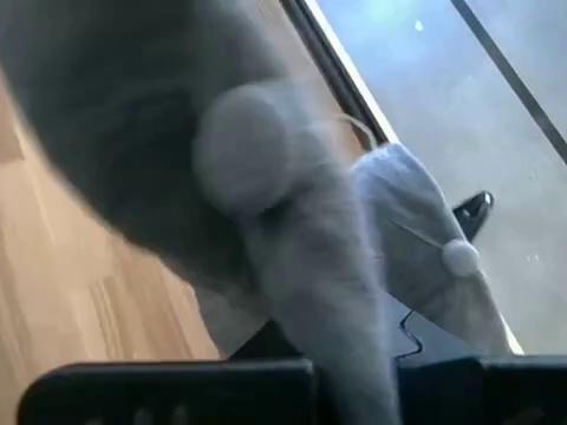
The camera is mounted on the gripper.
**camera to the spot at column 532, row 399 distance pls
Give it in cm. Answer in JSON.**
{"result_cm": 3}

**At what distance from the camera does the spot at column 386, row 86 appear? Give it in cm. Answer in JSON.**
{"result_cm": 158}

**Which is closest to the camera between the spot at column 402, row 198 and the spot at column 549, row 23? Answer in JSON.**
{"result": "spot at column 402, row 198"}

**Camera-wise, the spot at column 108, row 314 or the spot at column 515, row 195, which is closer? Answer in JSON.**
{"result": "spot at column 108, row 314"}

**What's the depth of the spot at column 442, row 103 in this frame? Give it in cm. Answer in JSON.**
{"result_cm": 159}

**dist the spot at column 532, row 399 to the spot at column 442, row 103? Give it in cm. Answer in JSON.**
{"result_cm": 176}

